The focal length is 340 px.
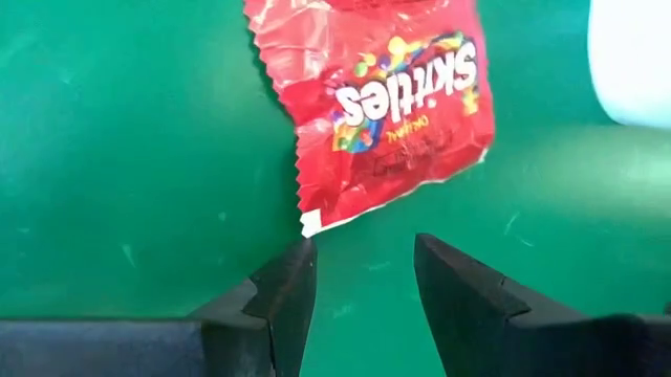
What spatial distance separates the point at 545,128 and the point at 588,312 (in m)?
0.14

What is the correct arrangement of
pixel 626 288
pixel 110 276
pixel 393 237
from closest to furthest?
1. pixel 110 276
2. pixel 393 237
3. pixel 626 288

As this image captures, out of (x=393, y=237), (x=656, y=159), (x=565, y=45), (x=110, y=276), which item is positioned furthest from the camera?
(x=656, y=159)

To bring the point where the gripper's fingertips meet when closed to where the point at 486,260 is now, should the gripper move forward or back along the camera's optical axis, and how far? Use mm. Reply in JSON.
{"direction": "forward", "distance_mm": 46}

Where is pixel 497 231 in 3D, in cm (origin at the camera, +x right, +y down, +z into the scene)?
(7.3, 1.8, 15.5)

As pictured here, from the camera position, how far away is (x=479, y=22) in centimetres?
12.4

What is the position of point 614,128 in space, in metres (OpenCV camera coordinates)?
(0.150, -0.034, 0.181)

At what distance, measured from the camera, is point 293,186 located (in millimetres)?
103

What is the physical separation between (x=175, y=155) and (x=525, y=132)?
14.0 cm

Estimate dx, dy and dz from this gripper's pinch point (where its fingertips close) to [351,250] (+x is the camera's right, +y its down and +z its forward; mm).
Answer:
(-5, 2, 10)

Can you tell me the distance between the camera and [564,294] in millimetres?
198

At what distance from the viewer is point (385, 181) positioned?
11.3 centimetres

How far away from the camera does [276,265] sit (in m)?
0.08

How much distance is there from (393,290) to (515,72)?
101mm

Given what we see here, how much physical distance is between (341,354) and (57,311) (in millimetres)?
89

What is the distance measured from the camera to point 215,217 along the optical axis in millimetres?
94

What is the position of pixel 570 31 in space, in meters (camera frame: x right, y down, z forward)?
(0.103, -0.071, 0.149)

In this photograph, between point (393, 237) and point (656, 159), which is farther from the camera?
point (656, 159)

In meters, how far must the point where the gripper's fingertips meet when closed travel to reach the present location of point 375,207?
0.02

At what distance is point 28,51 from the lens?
70 mm

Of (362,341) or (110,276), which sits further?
(362,341)

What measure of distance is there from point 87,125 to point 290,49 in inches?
2.09

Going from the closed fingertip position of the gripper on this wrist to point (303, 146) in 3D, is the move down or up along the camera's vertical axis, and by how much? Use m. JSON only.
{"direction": "up", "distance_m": 0.032}

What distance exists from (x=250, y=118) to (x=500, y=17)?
104mm

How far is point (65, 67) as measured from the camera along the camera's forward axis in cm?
7.3

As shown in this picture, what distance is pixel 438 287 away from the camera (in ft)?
0.28

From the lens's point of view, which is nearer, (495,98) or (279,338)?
(279,338)
